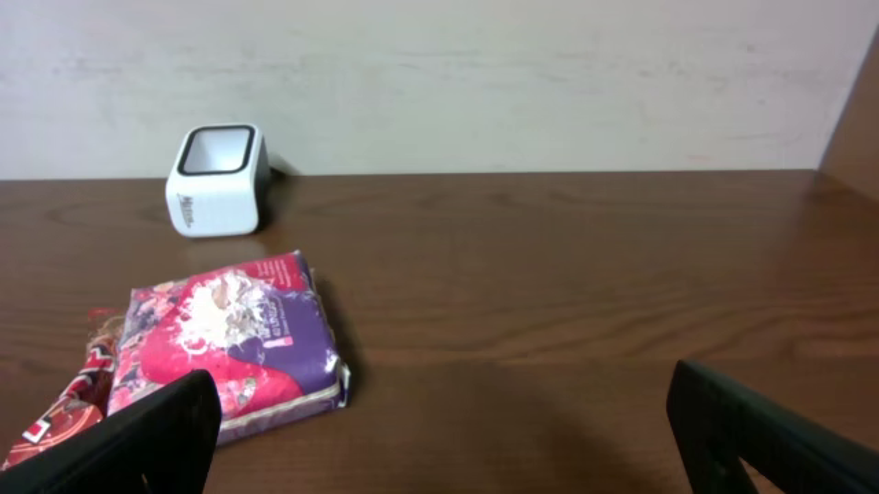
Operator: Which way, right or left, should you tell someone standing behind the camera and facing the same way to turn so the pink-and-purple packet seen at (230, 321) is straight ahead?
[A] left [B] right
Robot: A
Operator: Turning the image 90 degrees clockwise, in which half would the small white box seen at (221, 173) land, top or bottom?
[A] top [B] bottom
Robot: A
